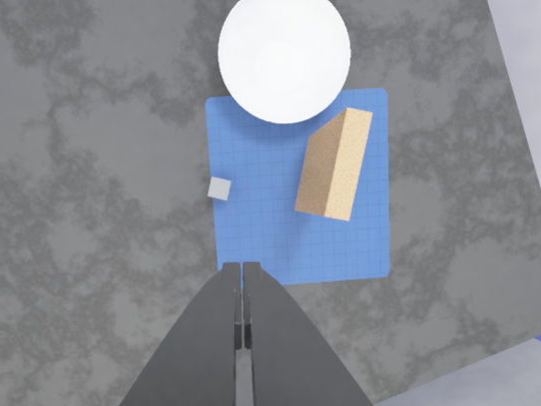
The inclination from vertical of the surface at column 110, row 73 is 90°.
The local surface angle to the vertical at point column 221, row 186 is 90°.
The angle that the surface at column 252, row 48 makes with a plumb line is 65°.
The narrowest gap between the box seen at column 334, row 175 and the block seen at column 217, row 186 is 10.5 centimetres.
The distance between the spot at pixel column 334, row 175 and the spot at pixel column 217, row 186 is 18.4 centimetres.
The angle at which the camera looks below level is 83°.
